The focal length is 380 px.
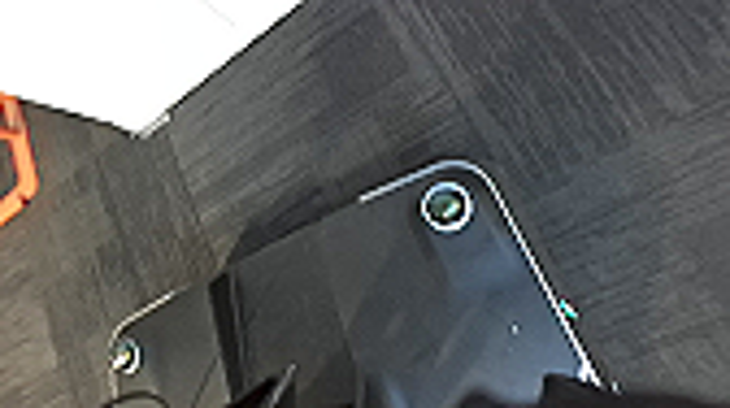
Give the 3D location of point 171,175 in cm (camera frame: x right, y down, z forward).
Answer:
(-46.1, -8.0, 95.4)

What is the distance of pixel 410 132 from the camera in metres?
0.740

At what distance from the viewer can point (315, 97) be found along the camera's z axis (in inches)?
32.32

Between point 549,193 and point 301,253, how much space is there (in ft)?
1.409

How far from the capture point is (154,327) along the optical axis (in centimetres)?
58.5

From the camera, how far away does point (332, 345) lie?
0.491m

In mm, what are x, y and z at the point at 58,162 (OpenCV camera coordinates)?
(-879, -133, 1119)

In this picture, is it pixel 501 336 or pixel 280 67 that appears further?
pixel 280 67

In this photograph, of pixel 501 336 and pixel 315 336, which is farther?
pixel 315 336

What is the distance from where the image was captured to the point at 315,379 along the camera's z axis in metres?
0.489

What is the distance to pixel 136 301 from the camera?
0.965 m

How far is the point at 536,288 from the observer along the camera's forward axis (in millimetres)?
384

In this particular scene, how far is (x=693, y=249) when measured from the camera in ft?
1.861

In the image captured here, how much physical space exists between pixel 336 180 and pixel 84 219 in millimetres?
775

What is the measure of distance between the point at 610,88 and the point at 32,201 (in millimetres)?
1518

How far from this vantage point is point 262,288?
22.38 inches

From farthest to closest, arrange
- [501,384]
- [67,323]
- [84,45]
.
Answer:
[67,323] > [84,45] > [501,384]

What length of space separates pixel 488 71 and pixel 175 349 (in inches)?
27.62

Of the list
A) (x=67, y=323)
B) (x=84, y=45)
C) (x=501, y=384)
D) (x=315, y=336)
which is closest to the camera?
(x=501, y=384)

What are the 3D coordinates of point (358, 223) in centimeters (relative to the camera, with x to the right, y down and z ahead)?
(0.5, 2.0, 47.8)

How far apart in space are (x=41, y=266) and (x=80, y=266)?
173 millimetres

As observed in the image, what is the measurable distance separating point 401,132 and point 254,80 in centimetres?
38.4
